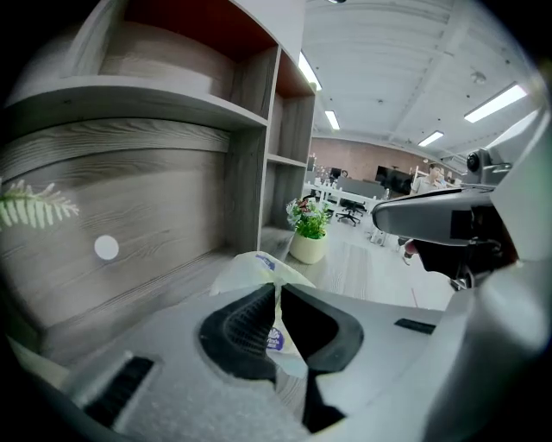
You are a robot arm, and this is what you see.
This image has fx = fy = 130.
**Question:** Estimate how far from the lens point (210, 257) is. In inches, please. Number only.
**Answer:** 13.3

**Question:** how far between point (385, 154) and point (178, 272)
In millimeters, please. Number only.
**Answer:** 5466

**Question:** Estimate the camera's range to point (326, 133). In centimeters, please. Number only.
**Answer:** 401.8

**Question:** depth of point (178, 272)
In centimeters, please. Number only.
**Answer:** 26.6

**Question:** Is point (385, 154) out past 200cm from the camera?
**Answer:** yes

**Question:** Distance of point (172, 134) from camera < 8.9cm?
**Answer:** no

